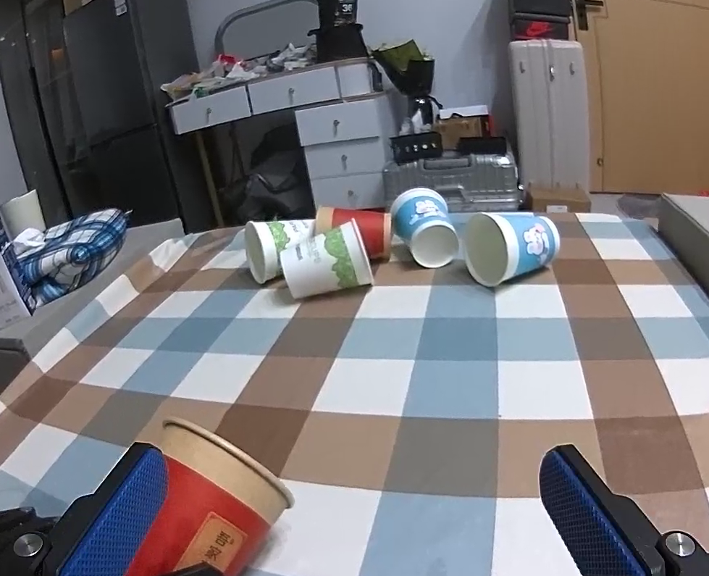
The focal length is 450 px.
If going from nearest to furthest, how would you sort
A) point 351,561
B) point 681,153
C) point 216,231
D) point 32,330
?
point 351,561 → point 32,330 → point 216,231 → point 681,153

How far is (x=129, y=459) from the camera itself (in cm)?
9.2

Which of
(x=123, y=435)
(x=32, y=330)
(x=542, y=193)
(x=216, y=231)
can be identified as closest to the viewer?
(x=123, y=435)

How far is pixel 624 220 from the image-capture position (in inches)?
20.87

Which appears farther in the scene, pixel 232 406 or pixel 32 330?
pixel 32 330

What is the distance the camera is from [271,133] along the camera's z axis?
2135 mm

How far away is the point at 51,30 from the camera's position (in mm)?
1777

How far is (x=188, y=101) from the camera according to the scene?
176.8 centimetres

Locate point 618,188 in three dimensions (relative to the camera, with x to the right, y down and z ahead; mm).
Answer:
(1298, -510, 1900)

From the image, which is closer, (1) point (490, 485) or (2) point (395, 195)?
(1) point (490, 485)

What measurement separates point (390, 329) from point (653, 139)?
2104mm

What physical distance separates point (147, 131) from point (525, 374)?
6.824ft

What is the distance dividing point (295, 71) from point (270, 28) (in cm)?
54.8

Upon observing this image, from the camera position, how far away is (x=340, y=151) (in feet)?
5.763

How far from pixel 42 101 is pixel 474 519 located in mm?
2893

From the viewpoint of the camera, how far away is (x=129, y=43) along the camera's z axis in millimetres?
1665

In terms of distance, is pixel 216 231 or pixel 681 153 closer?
pixel 216 231

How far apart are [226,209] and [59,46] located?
4.704 ft

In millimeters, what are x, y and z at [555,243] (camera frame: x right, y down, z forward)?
(201, -46, 414)

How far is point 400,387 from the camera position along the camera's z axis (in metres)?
0.307

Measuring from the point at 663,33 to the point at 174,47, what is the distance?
240.3 centimetres

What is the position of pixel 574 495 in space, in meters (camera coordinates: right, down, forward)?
(0.050, 0.046, 0.084)

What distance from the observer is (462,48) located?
1833 millimetres
